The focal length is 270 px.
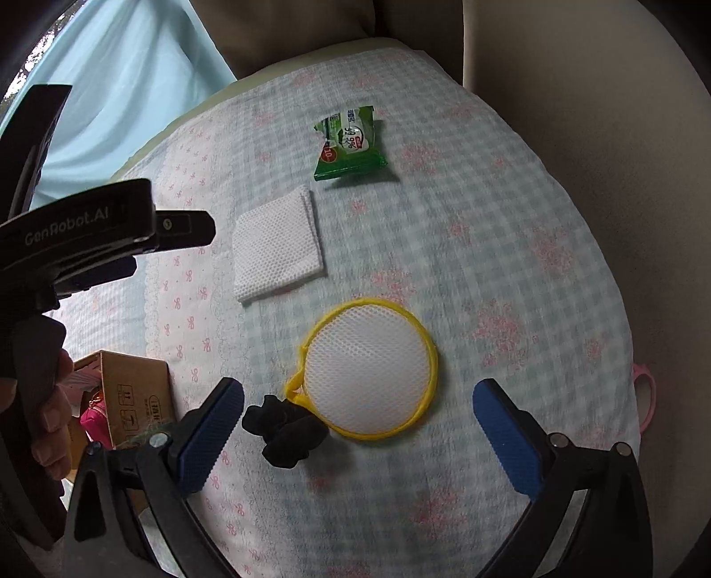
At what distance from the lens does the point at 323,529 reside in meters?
0.190

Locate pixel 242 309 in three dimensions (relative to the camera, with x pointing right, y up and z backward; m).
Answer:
(-0.118, -0.005, -0.267)

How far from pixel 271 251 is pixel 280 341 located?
0.094 metres

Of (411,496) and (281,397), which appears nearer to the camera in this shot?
(411,496)

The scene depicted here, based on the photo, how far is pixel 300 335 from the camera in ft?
0.807

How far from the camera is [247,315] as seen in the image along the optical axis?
0.863 feet

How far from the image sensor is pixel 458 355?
209 mm

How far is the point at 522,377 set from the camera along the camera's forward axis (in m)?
0.190

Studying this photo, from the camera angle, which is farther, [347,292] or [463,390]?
[347,292]

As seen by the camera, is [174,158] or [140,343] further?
[174,158]

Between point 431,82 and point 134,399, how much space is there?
0.557m

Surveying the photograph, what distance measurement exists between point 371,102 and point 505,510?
1.621 ft

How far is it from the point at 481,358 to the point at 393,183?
0.621ft

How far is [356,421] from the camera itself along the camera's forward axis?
0.645 feet

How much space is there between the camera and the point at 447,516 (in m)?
0.171

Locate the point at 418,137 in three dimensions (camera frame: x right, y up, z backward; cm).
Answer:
(7.3, 19.6, -27.2)

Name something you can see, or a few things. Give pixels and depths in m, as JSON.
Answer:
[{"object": "cardboard box", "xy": [133, 396], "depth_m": 0.203}, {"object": "black scrunchie", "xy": [285, 431], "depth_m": 0.187}]

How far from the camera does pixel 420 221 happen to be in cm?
24.5
